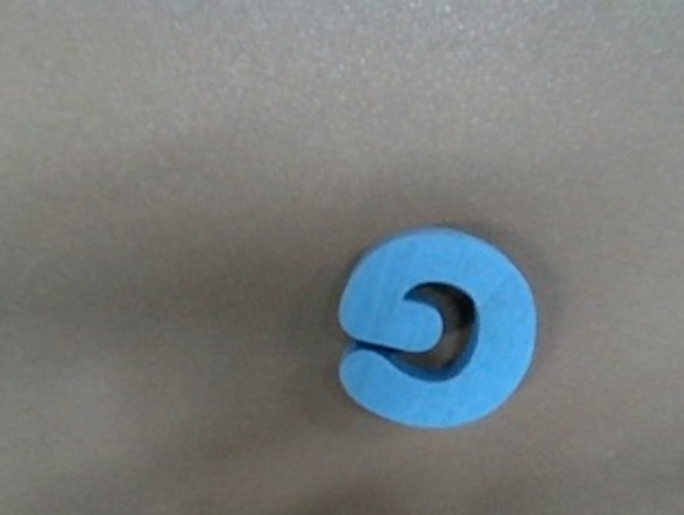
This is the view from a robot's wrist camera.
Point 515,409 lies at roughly 13.9 centimeters from the camera.
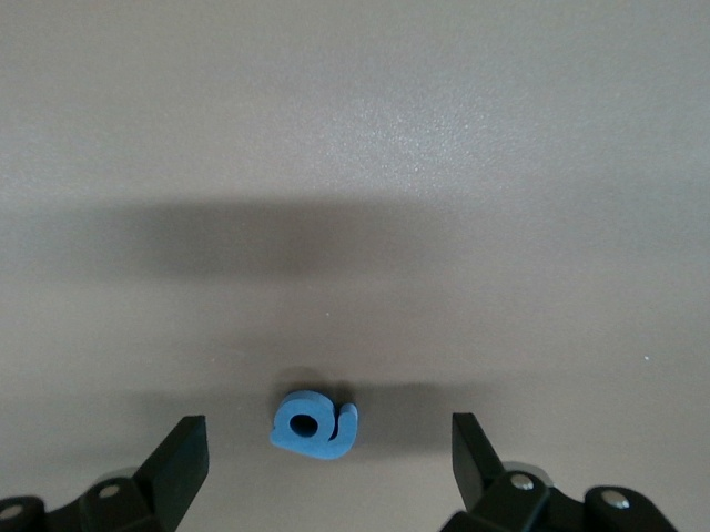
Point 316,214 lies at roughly 16.0 centimeters from the camera.
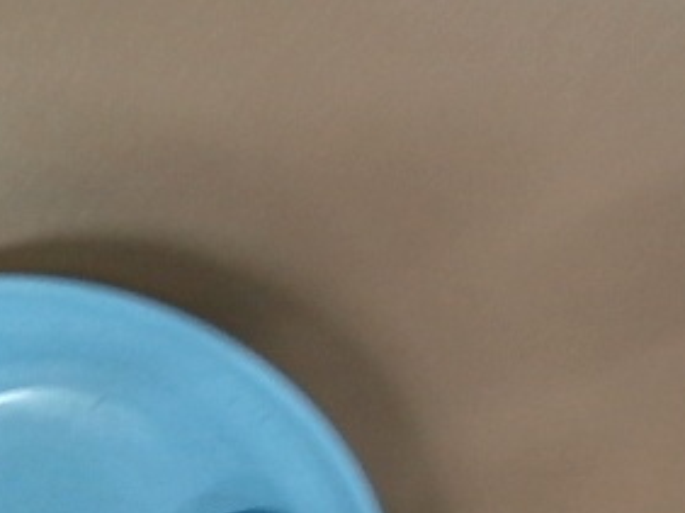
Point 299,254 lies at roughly 27.5 centimeters from the camera.
